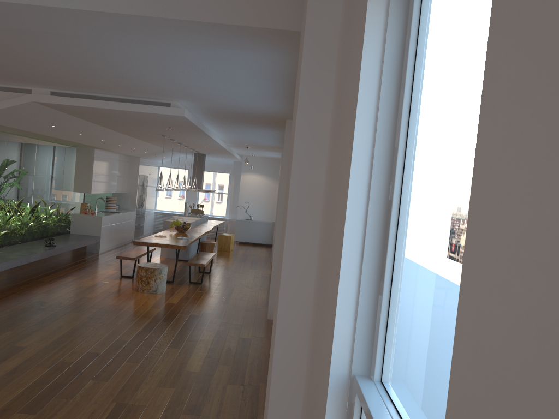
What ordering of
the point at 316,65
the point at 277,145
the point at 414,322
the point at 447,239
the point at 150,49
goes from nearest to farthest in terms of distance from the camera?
the point at 447,239 → the point at 414,322 → the point at 316,65 → the point at 150,49 → the point at 277,145

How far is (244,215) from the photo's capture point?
15.2 m

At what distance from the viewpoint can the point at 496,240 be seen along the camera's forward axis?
0.38 meters

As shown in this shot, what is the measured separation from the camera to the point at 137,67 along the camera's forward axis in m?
4.21

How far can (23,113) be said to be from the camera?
610 centimetres

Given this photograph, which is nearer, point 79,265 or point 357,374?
point 357,374

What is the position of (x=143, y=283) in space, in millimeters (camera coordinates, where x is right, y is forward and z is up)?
(-2065, 7370, -1134)

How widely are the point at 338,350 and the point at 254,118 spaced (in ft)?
18.5

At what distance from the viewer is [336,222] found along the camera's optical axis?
135cm

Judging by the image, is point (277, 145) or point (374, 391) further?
point (277, 145)

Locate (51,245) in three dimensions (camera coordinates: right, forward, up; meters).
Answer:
(-4.05, 8.60, -0.63)

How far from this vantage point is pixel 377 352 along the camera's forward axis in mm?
1149

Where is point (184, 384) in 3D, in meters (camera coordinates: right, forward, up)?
(-0.83, 4.23, -1.53)

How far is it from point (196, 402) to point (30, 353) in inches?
72.4

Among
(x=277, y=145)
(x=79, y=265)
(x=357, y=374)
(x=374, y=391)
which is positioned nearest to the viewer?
(x=374, y=391)

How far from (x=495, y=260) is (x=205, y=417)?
3.70 m

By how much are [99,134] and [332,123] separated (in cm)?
772

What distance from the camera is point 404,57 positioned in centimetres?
115

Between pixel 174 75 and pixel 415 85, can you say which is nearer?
pixel 415 85

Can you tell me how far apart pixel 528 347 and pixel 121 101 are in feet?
20.0

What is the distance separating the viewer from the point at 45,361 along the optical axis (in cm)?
444

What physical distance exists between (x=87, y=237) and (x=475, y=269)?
10.7m

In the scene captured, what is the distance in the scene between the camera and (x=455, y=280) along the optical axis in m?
0.76
